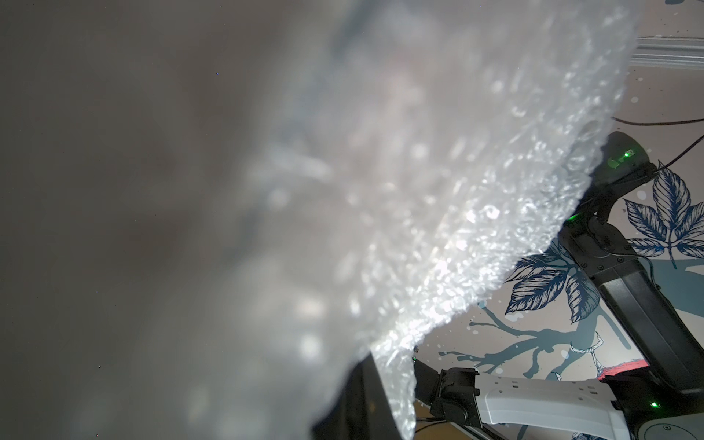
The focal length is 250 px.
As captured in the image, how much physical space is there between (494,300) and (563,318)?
0.526 feet

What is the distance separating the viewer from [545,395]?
0.407m

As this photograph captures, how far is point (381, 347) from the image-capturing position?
9.0 cm

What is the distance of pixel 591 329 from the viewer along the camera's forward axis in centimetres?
63.3

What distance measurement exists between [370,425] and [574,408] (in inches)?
20.57

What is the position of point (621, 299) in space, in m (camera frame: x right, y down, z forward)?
(0.374, 0.106, 0.340)

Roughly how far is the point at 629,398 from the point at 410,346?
506mm

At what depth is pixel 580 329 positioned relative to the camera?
0.642m

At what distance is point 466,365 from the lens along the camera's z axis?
771 mm

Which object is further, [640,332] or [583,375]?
[583,375]

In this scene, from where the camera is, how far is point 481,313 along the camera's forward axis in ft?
2.448

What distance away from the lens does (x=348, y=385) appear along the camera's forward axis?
7.1 centimetres

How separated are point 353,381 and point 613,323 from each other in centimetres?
87.1

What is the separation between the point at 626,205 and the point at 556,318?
309 mm

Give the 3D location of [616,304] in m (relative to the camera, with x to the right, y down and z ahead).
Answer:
(0.372, 0.114, 0.344)

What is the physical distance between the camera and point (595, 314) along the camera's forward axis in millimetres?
627

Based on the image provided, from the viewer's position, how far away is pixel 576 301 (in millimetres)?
645

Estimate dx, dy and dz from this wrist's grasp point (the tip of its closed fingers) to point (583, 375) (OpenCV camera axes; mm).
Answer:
(604, 334, 542)

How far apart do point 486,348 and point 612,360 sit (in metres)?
0.278

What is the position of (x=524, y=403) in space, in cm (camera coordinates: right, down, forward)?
(29.1, 29.2, 41.2)

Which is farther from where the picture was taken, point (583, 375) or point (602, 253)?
point (583, 375)

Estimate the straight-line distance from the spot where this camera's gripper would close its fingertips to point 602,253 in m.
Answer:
0.415
